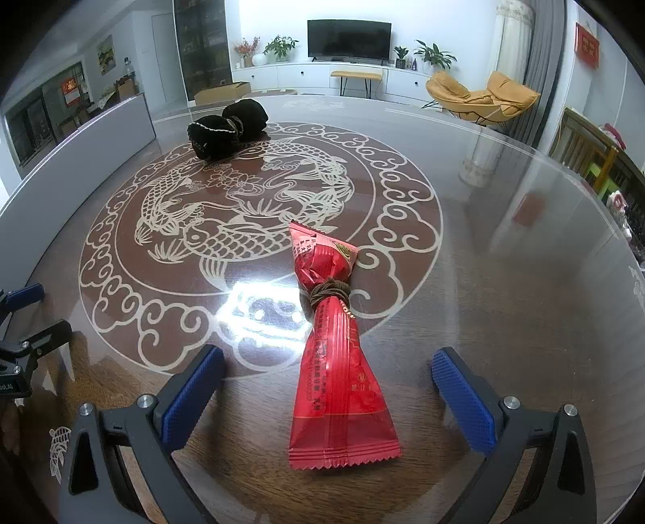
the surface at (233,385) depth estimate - 0.099 meters
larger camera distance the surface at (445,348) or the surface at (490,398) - The surface at (445,348)
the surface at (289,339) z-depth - 0.114 meters
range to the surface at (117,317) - 0.119 meters
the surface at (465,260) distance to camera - 0.141 meters
